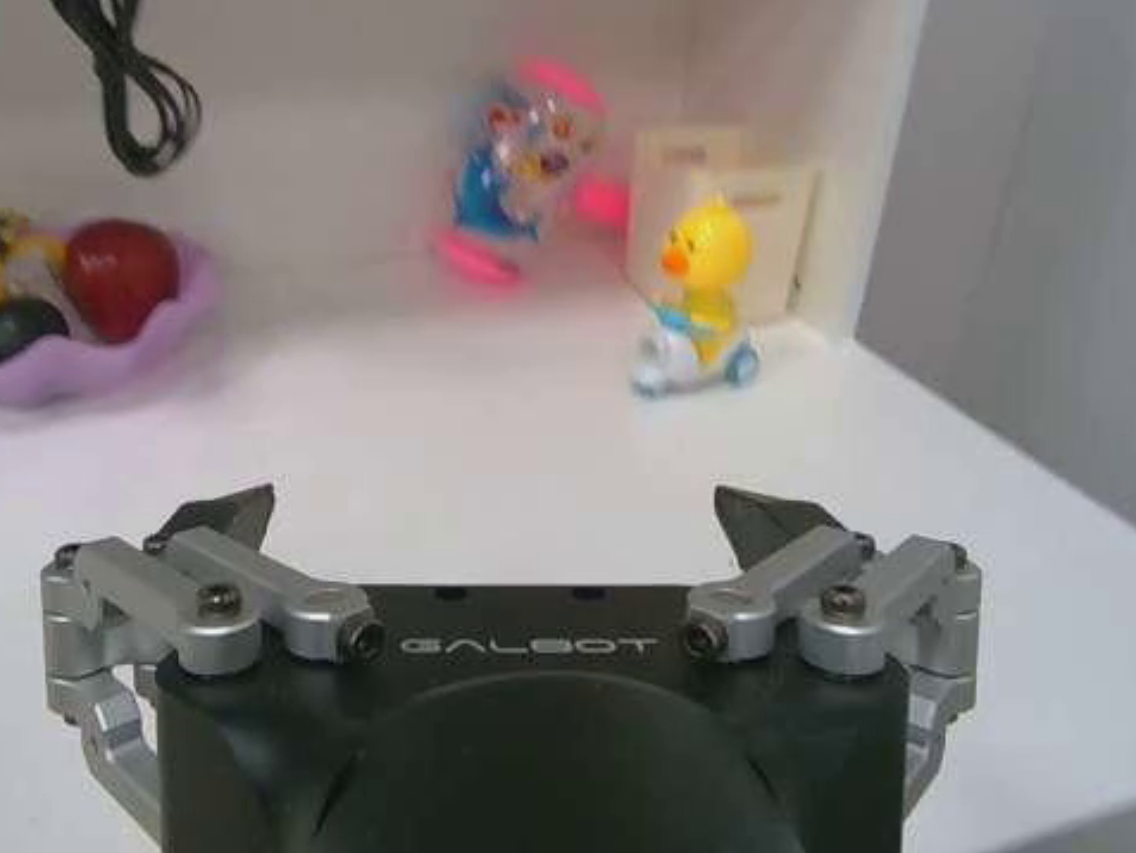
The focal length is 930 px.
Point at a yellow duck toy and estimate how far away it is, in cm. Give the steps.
Pixel: (703, 344)
Edges: (686, 212), (696, 386)
Apparent size = sqrt((696 - 686)^2 + (386 - 212)^2) = 174 px
True size ≈ 11.1 cm
Depth = focal length * true size / apparent size = 930 * 11.1 / 174 = 59.3 cm
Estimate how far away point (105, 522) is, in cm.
47.5
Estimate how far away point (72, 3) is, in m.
0.398
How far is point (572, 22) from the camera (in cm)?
76.4
